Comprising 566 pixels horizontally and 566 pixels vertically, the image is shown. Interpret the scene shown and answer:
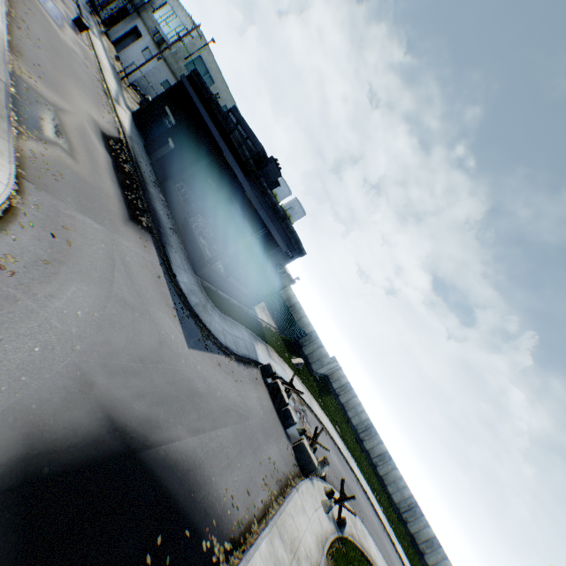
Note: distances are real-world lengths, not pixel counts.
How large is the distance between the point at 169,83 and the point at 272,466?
1597 inches

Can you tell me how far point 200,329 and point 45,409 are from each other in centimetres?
901

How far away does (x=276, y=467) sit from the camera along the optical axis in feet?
47.0

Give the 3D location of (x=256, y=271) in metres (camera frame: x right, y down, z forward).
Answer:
(-2.23, -0.99, 23.44)

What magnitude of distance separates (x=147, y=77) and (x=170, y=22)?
843cm

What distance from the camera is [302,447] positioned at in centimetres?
1762

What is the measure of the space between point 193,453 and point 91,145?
15878 mm

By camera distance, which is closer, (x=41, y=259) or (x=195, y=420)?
(x=41, y=259)

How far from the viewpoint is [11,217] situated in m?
7.85

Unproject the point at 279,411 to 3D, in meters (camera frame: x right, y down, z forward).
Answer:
(-0.21, 8.58, 18.86)

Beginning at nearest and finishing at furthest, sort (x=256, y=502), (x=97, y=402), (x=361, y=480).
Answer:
(x=97, y=402), (x=256, y=502), (x=361, y=480)

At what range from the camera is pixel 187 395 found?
1076cm

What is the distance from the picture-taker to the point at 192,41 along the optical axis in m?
31.3

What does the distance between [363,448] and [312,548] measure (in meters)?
35.7

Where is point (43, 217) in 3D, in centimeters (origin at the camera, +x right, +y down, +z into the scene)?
(-759, -206, 898)

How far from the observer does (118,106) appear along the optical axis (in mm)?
23375

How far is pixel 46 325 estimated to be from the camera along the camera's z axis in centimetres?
706

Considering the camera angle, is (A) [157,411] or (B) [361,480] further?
(B) [361,480]

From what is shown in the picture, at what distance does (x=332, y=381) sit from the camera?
158 ft

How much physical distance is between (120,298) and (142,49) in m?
38.5

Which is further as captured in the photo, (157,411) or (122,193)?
(122,193)

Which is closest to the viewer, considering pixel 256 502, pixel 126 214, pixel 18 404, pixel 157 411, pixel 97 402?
pixel 18 404

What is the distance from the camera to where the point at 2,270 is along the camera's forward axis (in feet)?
22.3
